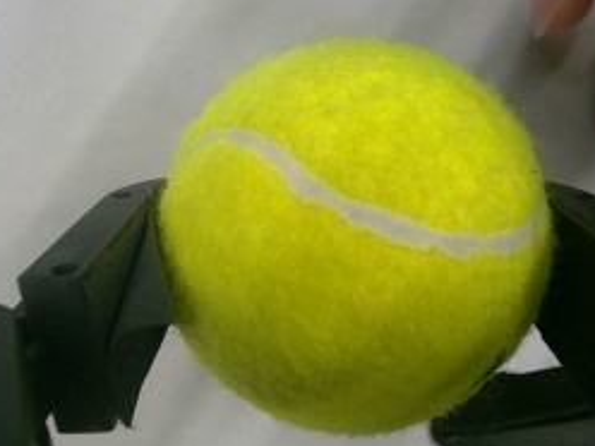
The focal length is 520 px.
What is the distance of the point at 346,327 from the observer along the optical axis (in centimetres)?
6.3

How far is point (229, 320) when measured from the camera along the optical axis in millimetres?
69

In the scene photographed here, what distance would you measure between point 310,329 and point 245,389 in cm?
1.7

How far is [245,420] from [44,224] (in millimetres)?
87

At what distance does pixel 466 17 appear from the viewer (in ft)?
0.56

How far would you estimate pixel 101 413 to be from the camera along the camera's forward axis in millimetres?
75

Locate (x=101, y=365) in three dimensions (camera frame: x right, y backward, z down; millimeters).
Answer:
(-26, -71, 19)

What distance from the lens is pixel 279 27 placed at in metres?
0.16

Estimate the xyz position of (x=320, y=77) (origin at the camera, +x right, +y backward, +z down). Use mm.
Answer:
(3, -70, -19)

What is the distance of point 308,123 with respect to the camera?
6.5 cm

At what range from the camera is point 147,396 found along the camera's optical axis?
0.16 metres

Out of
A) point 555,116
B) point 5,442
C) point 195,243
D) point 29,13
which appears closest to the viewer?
point 5,442

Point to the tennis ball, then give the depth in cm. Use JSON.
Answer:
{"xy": [356, 236], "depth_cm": 6.1}

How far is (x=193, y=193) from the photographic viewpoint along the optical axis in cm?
7.3

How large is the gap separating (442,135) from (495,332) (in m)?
0.03

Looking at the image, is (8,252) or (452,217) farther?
(8,252)

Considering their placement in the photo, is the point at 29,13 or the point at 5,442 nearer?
the point at 5,442

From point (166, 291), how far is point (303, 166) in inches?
1.24
